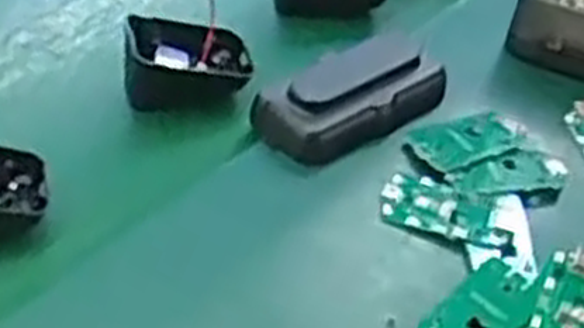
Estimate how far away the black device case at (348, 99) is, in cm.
57.6
